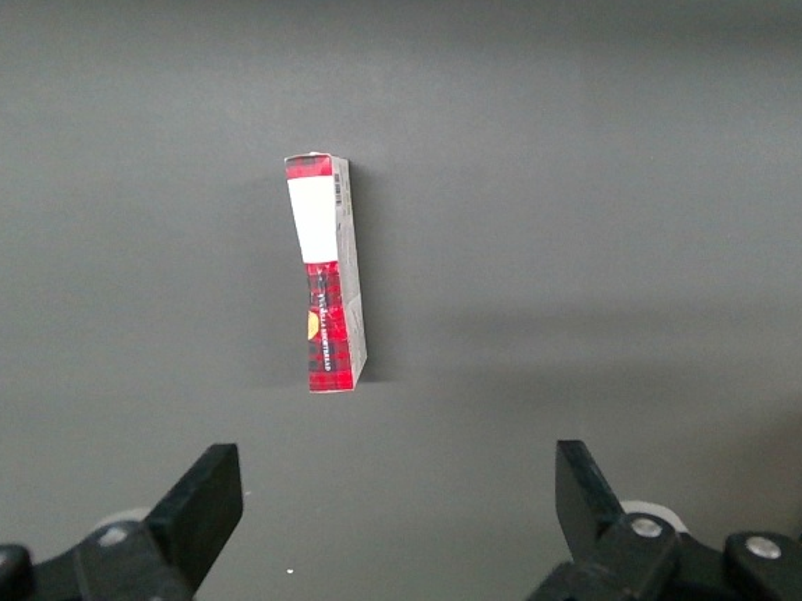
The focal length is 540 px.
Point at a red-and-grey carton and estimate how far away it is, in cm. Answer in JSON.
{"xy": [327, 274], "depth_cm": 47.2}
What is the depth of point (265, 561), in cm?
60.4
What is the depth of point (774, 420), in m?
0.570
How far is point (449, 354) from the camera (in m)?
0.560
